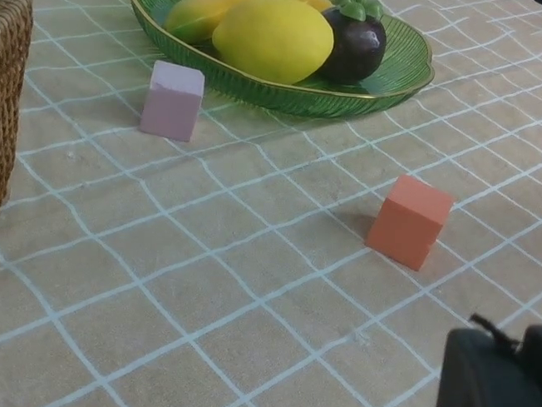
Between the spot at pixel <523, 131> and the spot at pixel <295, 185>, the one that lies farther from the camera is the spot at pixel <523, 131>.
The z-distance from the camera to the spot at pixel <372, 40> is 57.5 cm.
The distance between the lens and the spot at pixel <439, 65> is 73.5 cm.
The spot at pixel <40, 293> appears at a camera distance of 34.4 cm.
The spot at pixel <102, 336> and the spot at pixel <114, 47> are 29.8 cm apart.
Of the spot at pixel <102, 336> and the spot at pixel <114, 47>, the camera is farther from the spot at pixel <114, 47>.
